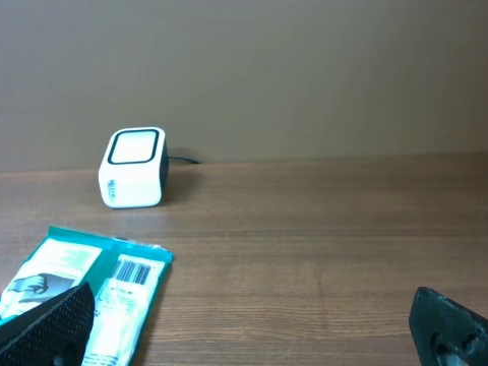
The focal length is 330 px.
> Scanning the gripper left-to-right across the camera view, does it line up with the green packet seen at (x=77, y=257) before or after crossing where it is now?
before
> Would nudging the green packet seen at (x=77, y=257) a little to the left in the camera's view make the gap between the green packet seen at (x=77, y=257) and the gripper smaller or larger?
larger
